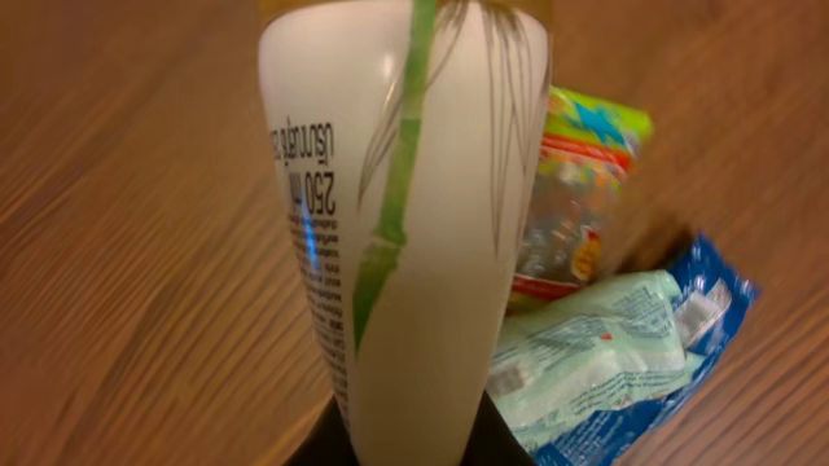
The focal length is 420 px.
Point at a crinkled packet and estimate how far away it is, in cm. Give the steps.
Position in the image: (597, 131)
Edge pixels: (564, 295), (603, 99)
Size in pixels = √((603 - 564)² + (295 - 99)²) = 200 px
Real size ≈ 11.1 cm
Distance from the camera = focal length × real size / size in pixels = 420 × 11.1 / 200 = 23.3 cm
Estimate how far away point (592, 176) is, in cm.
23.3
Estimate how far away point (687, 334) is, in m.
0.21
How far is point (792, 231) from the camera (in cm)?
24.3
